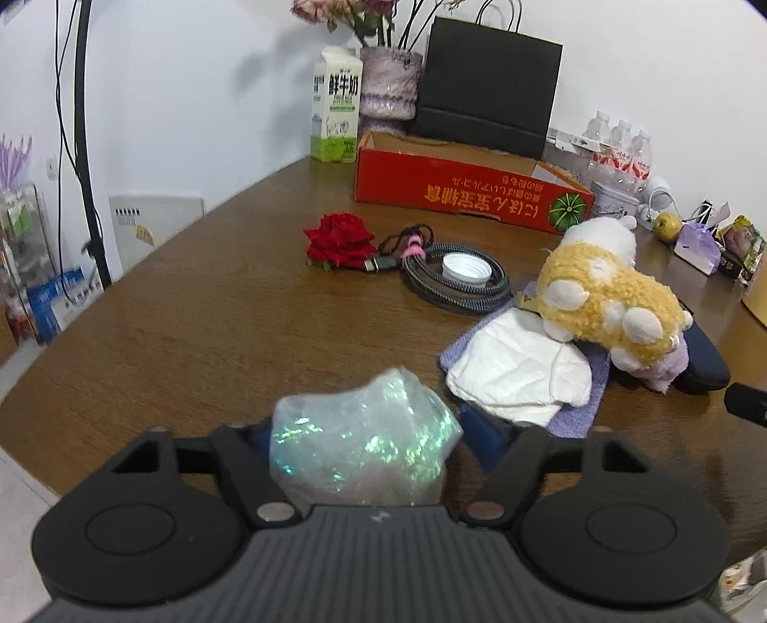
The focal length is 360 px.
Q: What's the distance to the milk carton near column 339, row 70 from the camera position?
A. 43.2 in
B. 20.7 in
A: B
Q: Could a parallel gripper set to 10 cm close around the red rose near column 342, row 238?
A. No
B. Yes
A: B
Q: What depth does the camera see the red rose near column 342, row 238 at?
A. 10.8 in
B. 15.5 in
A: A
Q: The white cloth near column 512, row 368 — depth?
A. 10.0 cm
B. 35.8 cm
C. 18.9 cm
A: C
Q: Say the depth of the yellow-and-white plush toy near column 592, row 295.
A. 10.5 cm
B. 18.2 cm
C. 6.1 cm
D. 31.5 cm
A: B
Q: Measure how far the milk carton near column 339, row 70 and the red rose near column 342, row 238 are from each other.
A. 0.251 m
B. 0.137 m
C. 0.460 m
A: C
